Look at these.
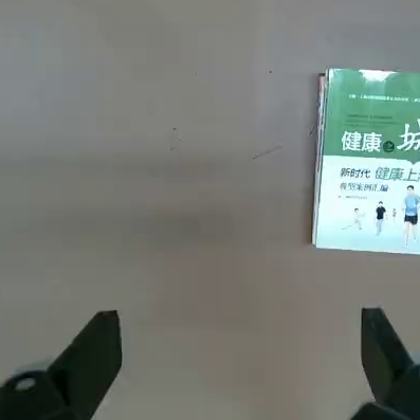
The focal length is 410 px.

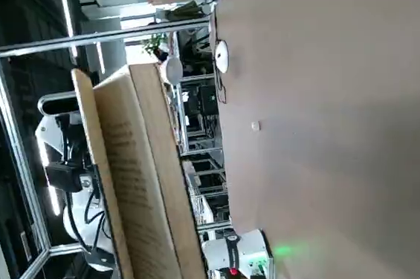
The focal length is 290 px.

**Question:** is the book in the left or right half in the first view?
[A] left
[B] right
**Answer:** [B]

